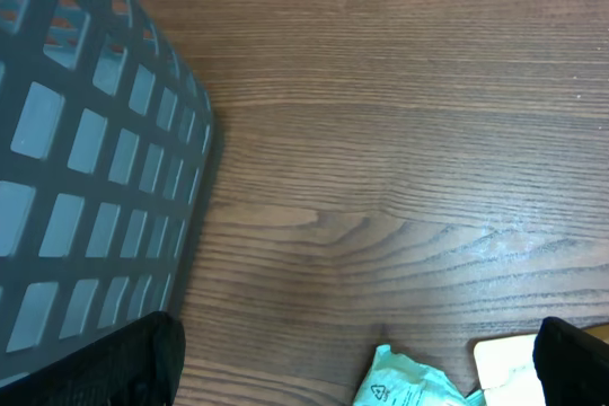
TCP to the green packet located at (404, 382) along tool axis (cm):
8.8
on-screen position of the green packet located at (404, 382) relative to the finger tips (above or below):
below
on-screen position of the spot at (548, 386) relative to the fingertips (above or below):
below
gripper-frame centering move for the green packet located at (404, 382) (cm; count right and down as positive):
[3.1, 13.3]
